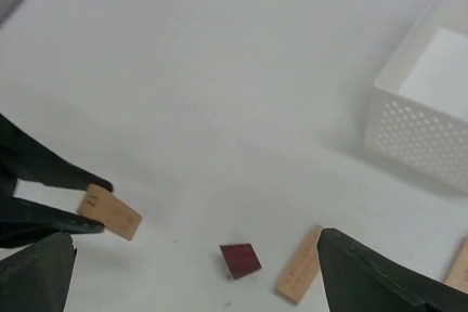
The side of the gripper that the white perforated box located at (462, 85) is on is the right.
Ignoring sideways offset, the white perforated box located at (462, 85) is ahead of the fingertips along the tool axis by 299 mm.
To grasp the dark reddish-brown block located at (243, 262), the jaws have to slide right.
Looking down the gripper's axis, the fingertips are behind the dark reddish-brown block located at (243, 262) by 126 mm.
